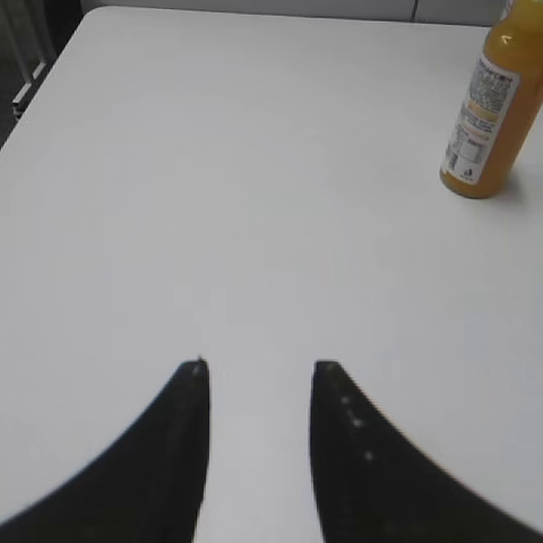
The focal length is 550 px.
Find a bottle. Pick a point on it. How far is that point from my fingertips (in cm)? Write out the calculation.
Where the fingertips would meet: at (260, 406), depth: about 12.0 cm
Bottle: at (524, 50), depth: about 37.4 cm
Forward = object depth - fingertip depth = 37.4 - 12.0 = 25.4 cm
Right of the fingertips: about 18.1 cm
Down from the fingertips: about -17.0 cm
Distance = sqrt(forward^2 + right^2 + down^2) = sqrt(25.4^2 + 18.1^2 + (-17.0)^2) = 35.5 cm
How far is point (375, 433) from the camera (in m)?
0.087
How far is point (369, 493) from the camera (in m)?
0.072
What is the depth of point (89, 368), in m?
0.387
